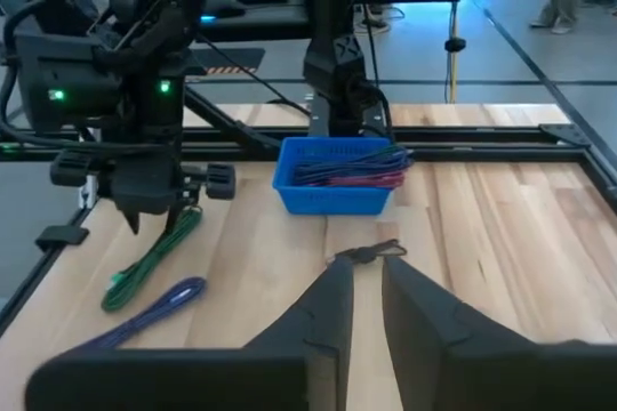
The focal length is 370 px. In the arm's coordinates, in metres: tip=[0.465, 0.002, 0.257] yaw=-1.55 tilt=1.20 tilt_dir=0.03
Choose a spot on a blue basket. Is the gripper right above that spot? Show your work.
Blue basket: at (306, 200)
Where the gripper would land: below the picture
Gap right in the picture ≈ -0.050 m
Gap up in the picture ≈ 0.294 m
Picture right, in the arm's axes = (cos(yaw), sin(yaw)) = (cos(-1.55), sin(-1.55)) = (0.021, -1.000)
Picture up, in the arm's axes = (-sin(yaw), cos(yaw)) = (1.000, 0.021)
Move = gap right × picture right + gap up × picture up = -0.050 × (0.021, -1.000) + 0.294 × (1.000, 0.021) = (0.293, 0.056) m
Target = tip + move = (0.465, 0.002) + (0.293, 0.056) = (0.758, 0.058) m
Length of the move = √(0.293² + 0.056²) = 0.298 m
Lined up (within 0.02 m)? 0.298 ≥ 0.02, so no
